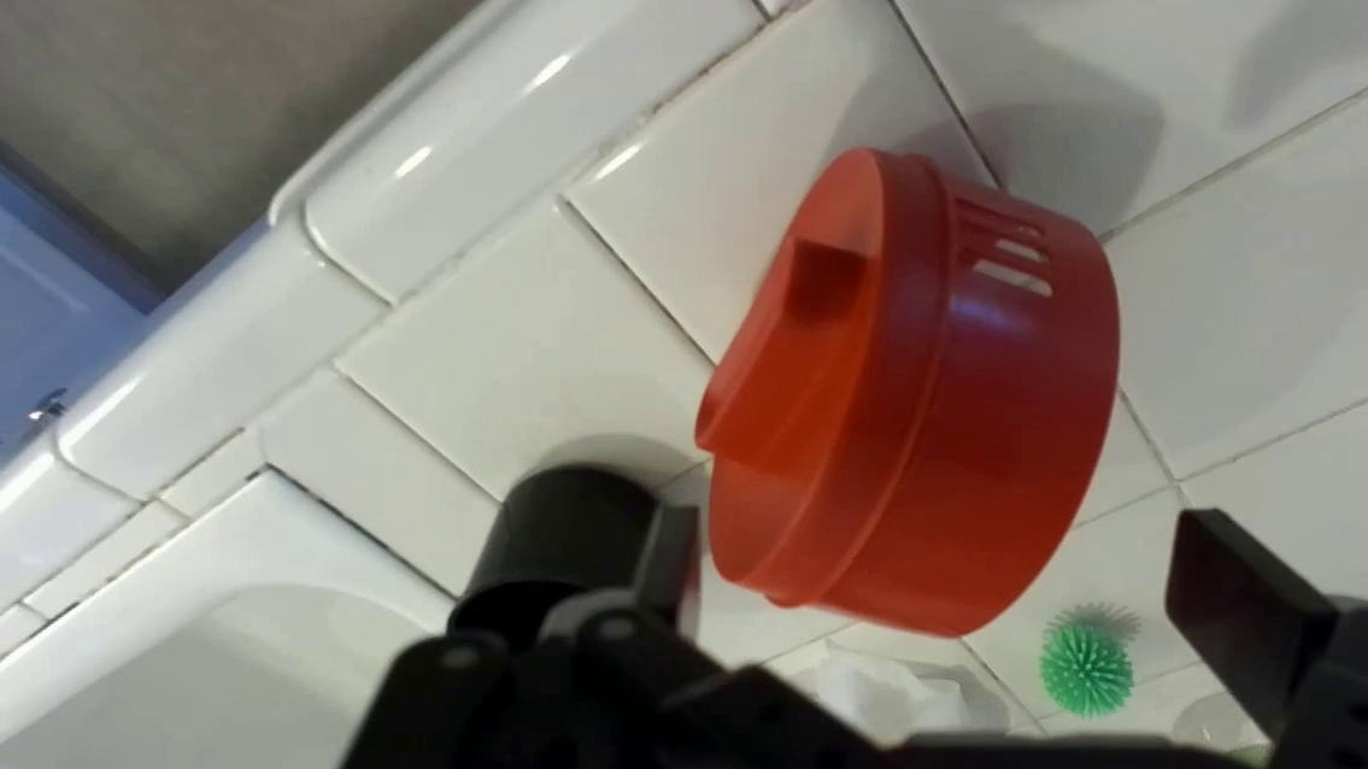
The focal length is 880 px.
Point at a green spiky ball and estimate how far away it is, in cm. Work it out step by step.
Position in the image: (1087, 668)
Endpoints: (1086, 623), (1086, 716)
Size in pixels = 716 - 623 = 93 px
True size ~ 3.9 cm
Depth = focal length * true size / size in pixels = 880 * 3.9 / 93 = 36.9 cm
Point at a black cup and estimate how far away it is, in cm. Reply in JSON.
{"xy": [565, 530], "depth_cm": 31.6}
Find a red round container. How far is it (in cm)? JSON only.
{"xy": [964, 409], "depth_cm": 18.3}
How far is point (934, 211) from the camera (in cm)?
19.9
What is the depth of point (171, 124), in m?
1.231
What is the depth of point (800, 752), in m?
0.085
